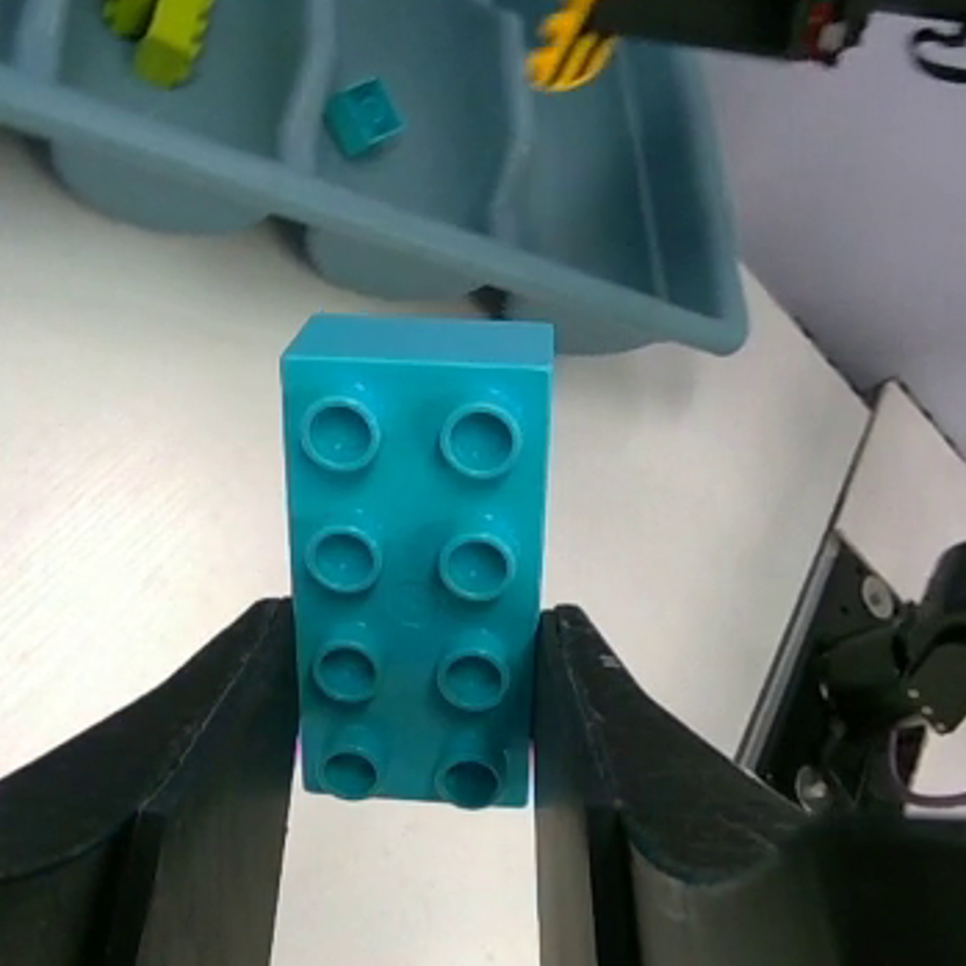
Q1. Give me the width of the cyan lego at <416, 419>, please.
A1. about 2.9 centimetres

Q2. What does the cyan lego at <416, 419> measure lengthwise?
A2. about 6.2 centimetres

